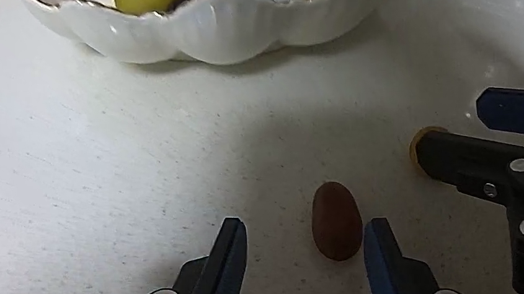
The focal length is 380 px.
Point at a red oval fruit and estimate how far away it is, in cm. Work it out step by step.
Position in the image: (337, 220)
Edge pixels: (337, 182), (337, 262)
Size in pixels = 262 - 182 = 80 px
Real size ~ 3.1 cm
Distance = focal length * real size / size in pixels = 380 * 3.1 / 80 = 14.7 cm
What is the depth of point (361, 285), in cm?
13.5
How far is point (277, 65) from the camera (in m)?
0.214
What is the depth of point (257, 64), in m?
0.214
